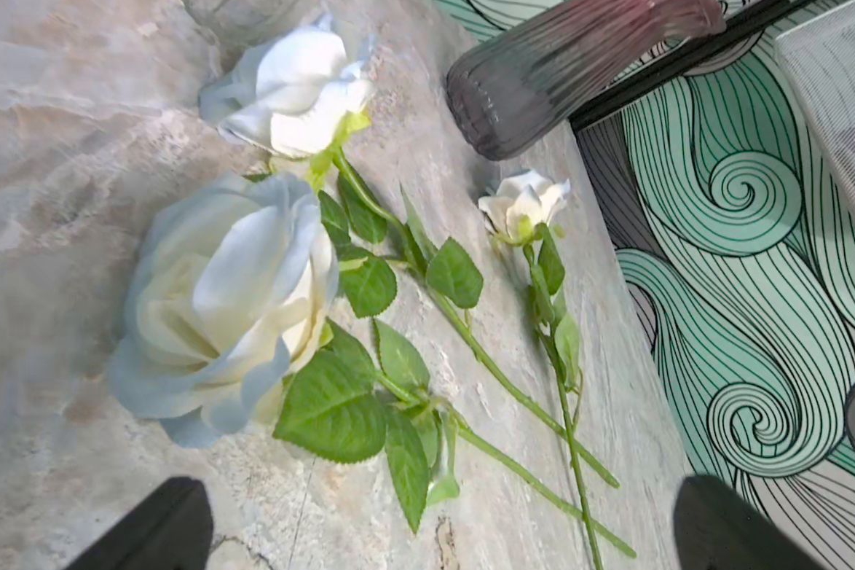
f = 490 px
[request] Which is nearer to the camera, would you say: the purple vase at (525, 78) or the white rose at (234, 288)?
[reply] Closer: the white rose
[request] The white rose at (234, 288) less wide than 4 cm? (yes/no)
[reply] No
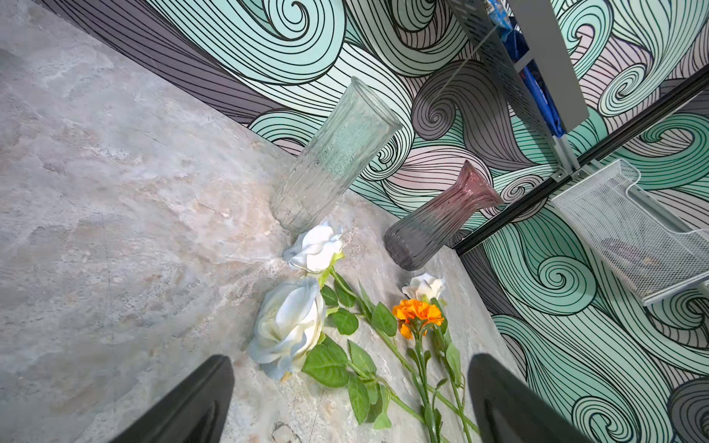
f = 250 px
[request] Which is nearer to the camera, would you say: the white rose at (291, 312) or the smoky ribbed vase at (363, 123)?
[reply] Closer: the white rose
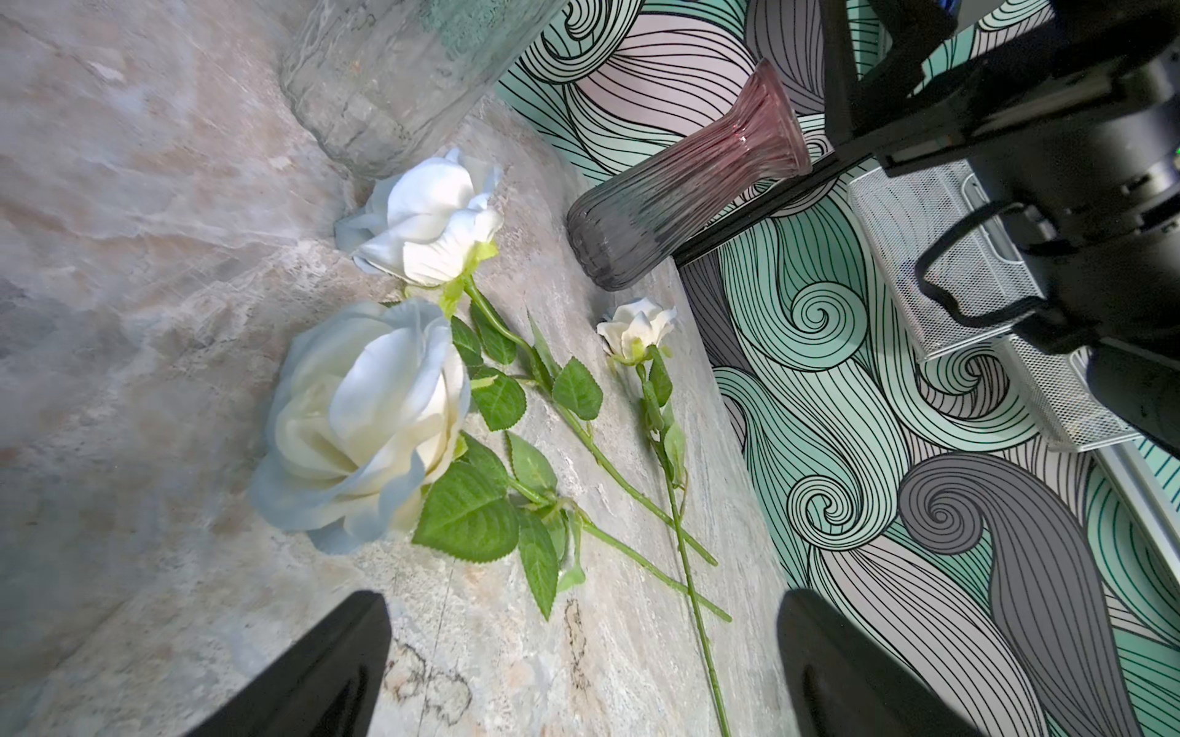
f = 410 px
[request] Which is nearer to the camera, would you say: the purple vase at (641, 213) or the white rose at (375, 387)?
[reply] Closer: the white rose
